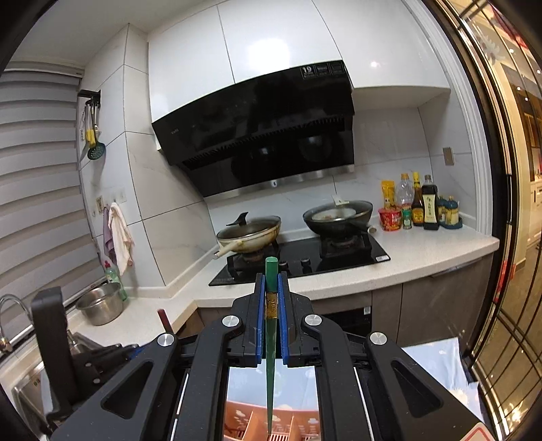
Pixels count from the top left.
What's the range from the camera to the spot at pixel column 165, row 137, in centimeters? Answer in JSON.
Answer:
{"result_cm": 83.8}
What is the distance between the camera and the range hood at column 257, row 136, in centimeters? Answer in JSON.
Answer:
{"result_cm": 83.6}
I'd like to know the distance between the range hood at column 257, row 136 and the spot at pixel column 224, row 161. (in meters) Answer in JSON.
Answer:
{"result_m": 0.280}
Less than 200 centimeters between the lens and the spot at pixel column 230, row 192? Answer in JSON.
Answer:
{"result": true}
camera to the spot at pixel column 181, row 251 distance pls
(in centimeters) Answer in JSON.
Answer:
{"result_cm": 96.6}
